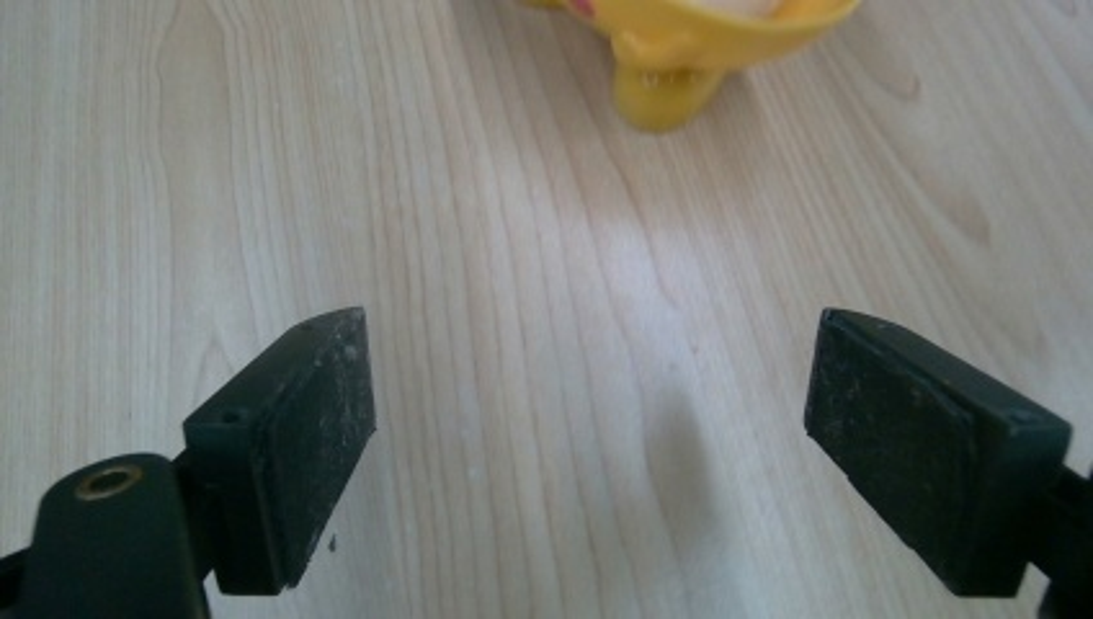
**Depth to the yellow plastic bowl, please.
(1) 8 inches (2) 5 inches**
(2) 5 inches

